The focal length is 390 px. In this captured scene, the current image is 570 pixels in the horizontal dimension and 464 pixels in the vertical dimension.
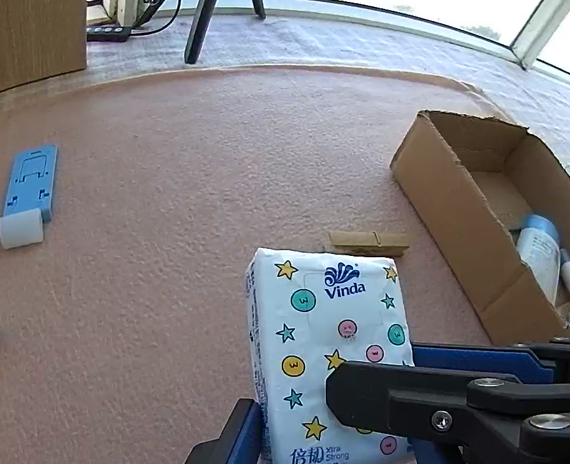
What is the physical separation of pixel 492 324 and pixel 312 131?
220 millimetres

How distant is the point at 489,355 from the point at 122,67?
1.350 ft

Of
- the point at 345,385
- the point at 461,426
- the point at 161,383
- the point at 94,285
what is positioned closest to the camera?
the point at 461,426

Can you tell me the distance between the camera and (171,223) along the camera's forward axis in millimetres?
247

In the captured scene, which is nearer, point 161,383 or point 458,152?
point 161,383

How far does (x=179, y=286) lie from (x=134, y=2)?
0.396 meters

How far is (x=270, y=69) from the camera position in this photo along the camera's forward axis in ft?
1.331

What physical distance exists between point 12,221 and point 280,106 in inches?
9.83

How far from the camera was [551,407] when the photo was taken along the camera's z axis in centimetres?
5.5

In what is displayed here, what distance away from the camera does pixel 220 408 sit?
0.180 m

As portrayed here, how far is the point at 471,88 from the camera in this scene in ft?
1.750

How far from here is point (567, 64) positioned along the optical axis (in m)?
0.954

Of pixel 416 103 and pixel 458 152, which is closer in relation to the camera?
pixel 458 152

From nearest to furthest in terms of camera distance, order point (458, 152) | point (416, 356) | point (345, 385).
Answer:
point (345, 385)
point (416, 356)
point (458, 152)

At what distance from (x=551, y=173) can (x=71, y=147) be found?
43.9cm

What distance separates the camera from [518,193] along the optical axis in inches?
14.42

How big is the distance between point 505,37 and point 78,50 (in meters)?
0.928

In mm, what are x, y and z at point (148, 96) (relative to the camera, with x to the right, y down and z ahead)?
(-127, -128, 334)

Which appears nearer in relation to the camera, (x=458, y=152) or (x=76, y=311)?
(x=76, y=311)

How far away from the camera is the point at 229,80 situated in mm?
374

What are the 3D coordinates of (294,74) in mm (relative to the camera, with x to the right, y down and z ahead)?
(6, -175, 410)

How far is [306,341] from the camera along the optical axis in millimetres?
111

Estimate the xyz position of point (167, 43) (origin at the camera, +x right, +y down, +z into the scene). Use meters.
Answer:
(-0.144, -0.229, 0.418)
